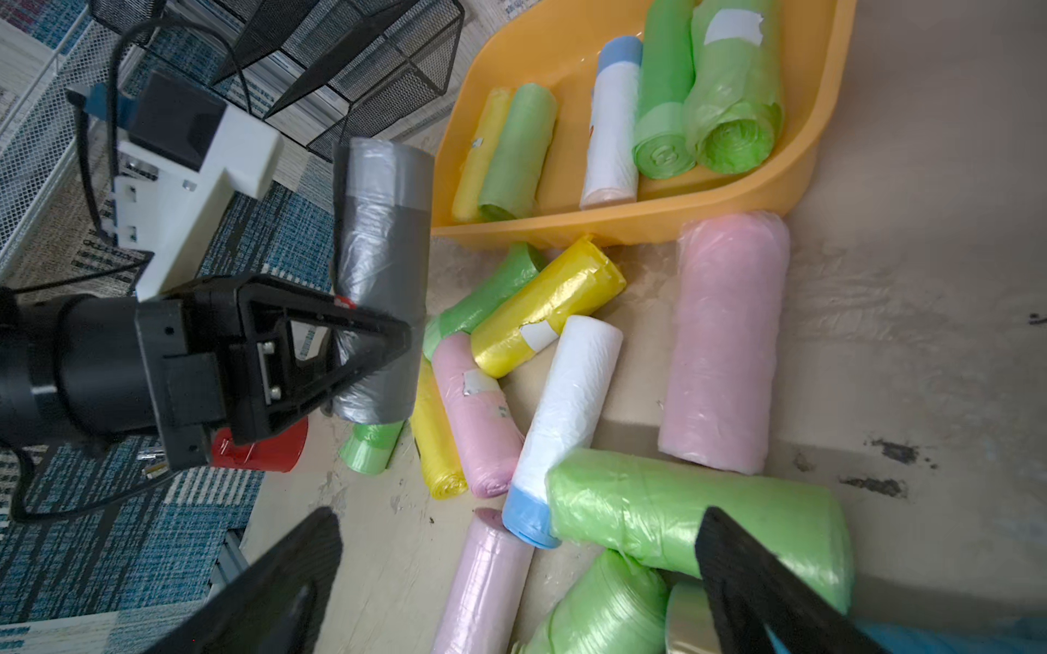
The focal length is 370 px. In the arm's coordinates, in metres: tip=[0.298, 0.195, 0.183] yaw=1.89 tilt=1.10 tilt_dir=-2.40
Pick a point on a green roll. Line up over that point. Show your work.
Green roll: pixel (627, 502)
Going straight down, the gripper lands at: (675, 535)
Gap right in the picture ≈ -0.022 m
Gap up in the picture ≈ 0.014 m
Picture right, in the arm's axes = (cos(yaw), sin(yaw)) = (cos(1.89), sin(1.89)) = (-0.314, 0.949)
Picture up, in the arm's axes = (-sin(yaw), cos(yaw)) = (-0.949, -0.314)
Move = gap right * picture right + gap up * picture up = -0.022 * (-0.314, 0.949) + 0.014 * (-0.949, -0.314) = (-0.006, -0.025) m
Target = tip + move = (0.298, 0.195) + (-0.006, -0.025) = (0.292, 0.170) m
Length of the move = sqrt((-0.006)^2 + (-0.025)^2) = 0.026 m
Lined up to begin with (within 0.02 m)? 0.026 >= 0.02, so no
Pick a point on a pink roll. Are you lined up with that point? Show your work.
Pink roll: pixel (714, 430)
Going straight down, the gripper lands at: (675, 535)
Gap right in the picture ≈ 0.026 m
Gap up in the picture ≈ 0.045 m
Picture right, in the arm's axes = (cos(yaw), sin(yaw)) = (cos(1.89), sin(1.89)) = (-0.314, 0.949)
Picture up, in the arm's axes = (-sin(yaw), cos(yaw)) = (-0.949, -0.314)
Move = gap right * picture right + gap up * picture up = 0.026 * (-0.314, 0.949) + 0.045 * (-0.949, -0.314) = (-0.051, 0.011) m
Target = tip + move = (0.298, 0.195) + (-0.051, 0.011) = (0.247, 0.206) m
Length of the move = sqrt((-0.051)^2 + 0.011^2) = 0.052 m
Lined up (within 0.02 m)? 0.052 >= 0.02, so no
